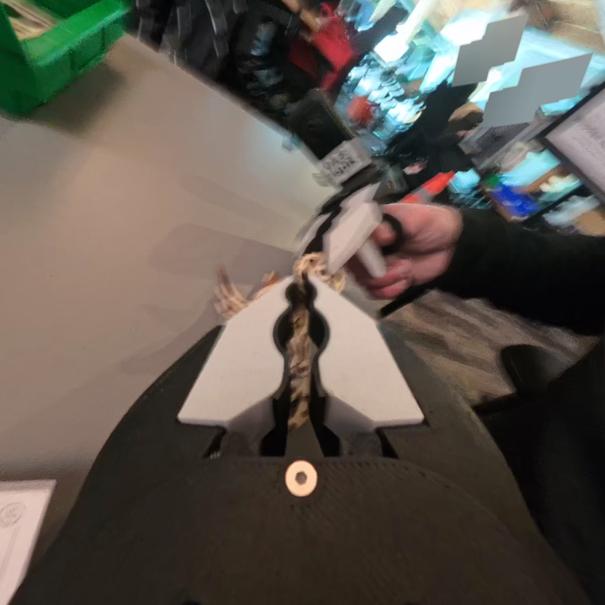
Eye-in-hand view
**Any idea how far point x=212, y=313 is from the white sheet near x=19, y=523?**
About 13.4cm.

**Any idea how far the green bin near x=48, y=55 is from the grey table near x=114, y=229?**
About 12.2cm.

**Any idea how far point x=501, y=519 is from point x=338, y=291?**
About 11.7cm.

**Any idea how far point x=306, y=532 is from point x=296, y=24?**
About 160.7cm.

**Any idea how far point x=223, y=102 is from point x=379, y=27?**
About 178.8cm.

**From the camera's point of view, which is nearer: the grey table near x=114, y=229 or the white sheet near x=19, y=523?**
The white sheet.

